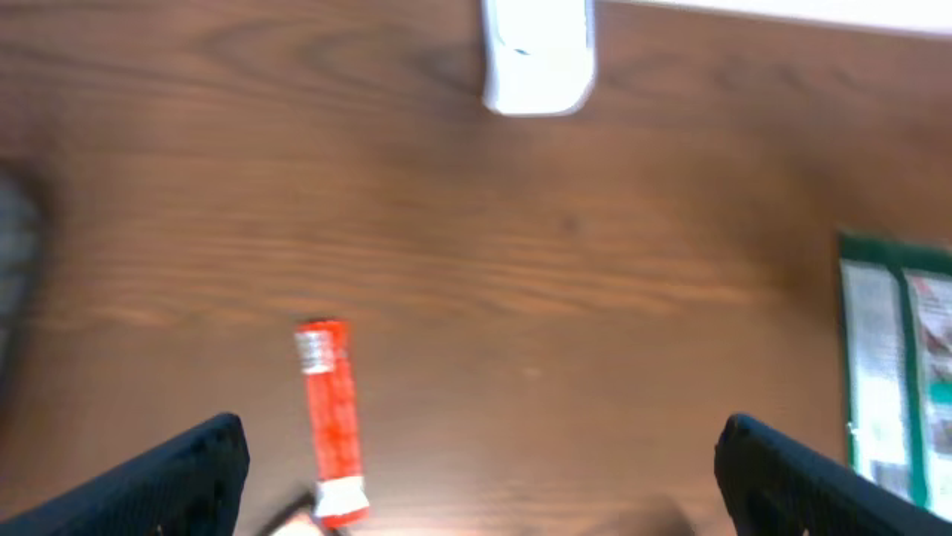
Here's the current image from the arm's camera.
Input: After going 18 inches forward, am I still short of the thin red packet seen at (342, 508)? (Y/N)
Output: N
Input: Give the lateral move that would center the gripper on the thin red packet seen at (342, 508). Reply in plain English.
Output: The TCP must translate sideways to align with the thin red packet seen at (342, 508), by 0.106 meters to the left.
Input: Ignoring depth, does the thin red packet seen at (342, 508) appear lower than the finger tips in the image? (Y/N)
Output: Y.
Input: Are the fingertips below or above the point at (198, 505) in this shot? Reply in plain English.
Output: The fingertips appear above the point at (198, 505) in the shot.
